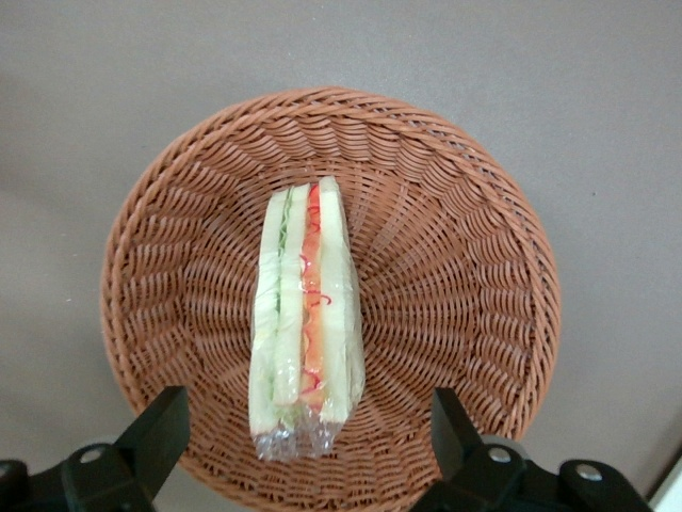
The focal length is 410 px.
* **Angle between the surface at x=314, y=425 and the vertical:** 70 degrees
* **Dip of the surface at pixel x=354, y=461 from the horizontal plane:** 57 degrees
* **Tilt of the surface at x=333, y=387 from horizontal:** 40 degrees
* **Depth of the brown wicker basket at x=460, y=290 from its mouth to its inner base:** 4.6 cm
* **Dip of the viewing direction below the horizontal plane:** 77 degrees
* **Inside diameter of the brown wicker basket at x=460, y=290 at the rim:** 26.8 cm
